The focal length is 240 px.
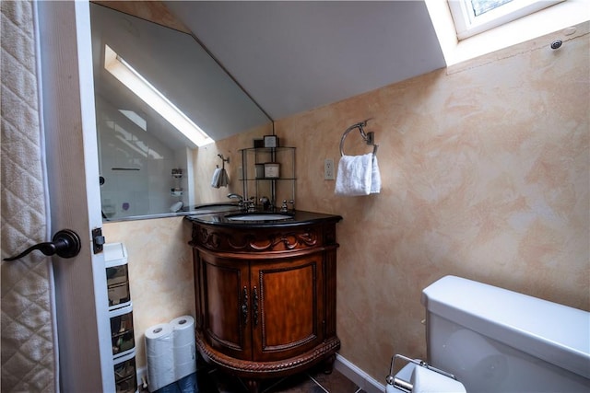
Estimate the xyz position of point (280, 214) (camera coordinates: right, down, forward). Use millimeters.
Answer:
(-97, 125, 1641)

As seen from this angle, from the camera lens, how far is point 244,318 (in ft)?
4.05

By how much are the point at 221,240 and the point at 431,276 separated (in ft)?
3.27

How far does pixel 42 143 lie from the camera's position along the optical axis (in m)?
0.57

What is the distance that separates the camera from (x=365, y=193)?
112 cm

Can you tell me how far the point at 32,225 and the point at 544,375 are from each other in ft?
4.12

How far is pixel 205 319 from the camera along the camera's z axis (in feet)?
4.85

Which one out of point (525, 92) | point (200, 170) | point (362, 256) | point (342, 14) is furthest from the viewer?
point (200, 170)

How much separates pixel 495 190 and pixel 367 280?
0.71m

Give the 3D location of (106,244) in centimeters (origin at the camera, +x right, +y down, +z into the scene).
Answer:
(-102, 26, 131)

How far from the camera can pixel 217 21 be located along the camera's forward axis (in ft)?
4.54

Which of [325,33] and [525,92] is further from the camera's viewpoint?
[325,33]

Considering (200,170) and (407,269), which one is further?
(200,170)

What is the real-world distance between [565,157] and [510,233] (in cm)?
27

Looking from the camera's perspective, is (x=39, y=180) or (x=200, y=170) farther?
(x=200, y=170)

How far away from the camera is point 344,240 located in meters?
1.40

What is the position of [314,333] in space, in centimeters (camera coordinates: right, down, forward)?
(11, 77, 137)

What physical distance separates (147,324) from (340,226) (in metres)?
1.30

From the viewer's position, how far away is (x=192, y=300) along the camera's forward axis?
1617mm

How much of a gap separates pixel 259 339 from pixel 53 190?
3.50 feet

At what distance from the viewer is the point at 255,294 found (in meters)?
1.21

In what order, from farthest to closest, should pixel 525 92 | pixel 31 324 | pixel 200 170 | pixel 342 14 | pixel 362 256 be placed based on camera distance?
pixel 200 170, pixel 362 256, pixel 342 14, pixel 525 92, pixel 31 324

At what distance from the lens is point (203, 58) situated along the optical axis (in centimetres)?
164
